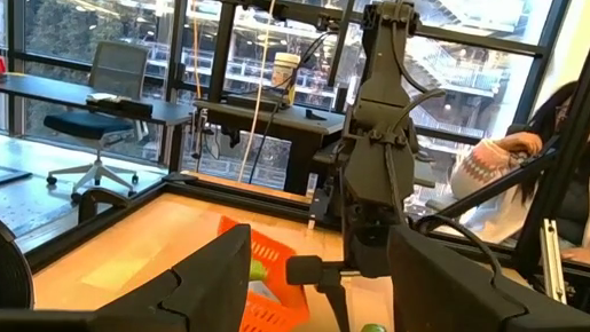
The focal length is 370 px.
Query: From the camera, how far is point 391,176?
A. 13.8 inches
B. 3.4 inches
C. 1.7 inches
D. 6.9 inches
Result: A
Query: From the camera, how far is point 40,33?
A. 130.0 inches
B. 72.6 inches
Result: A
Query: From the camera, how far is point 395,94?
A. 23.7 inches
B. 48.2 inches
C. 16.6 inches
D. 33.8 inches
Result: C
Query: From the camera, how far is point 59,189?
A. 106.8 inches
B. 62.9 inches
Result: A
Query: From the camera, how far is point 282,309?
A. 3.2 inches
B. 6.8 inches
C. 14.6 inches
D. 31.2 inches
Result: C
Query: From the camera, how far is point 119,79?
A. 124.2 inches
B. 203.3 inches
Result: A
